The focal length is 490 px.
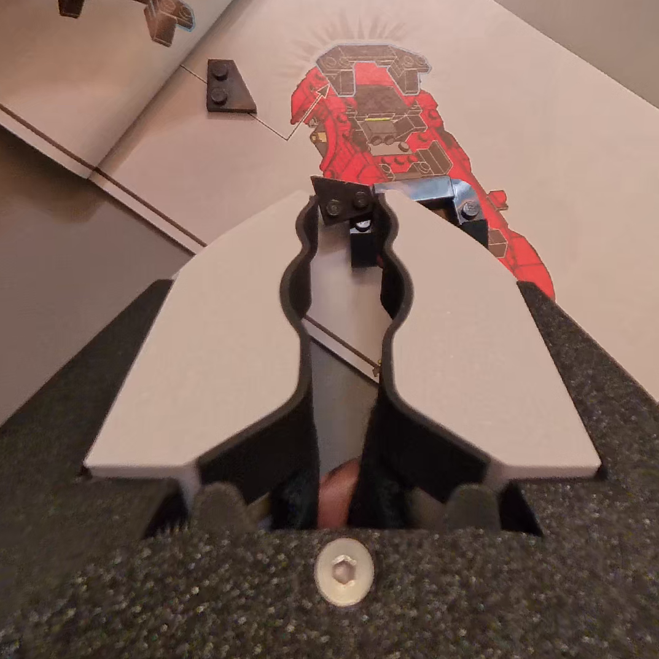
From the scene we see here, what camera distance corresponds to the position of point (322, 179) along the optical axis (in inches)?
5.55

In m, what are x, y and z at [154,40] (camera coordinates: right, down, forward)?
(-0.051, -0.084, 0.132)

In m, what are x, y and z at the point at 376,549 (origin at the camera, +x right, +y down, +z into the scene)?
(0.005, 0.022, 0.057)

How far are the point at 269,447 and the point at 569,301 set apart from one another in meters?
0.118

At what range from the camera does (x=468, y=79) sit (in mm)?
149

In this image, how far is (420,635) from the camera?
5.2cm

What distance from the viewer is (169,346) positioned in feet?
0.273

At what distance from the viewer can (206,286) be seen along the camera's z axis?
0.094 meters

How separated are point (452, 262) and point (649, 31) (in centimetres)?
13.1

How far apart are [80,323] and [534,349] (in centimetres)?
13.1

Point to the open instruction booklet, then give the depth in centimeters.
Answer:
(562, 100), 14.9 centimeters

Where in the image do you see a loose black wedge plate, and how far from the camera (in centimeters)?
(226, 87), 14.6 centimeters

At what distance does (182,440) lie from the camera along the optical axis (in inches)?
2.82

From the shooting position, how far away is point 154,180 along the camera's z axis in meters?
0.151

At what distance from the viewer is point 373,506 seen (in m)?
0.156

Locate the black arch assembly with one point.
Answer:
(408, 202)
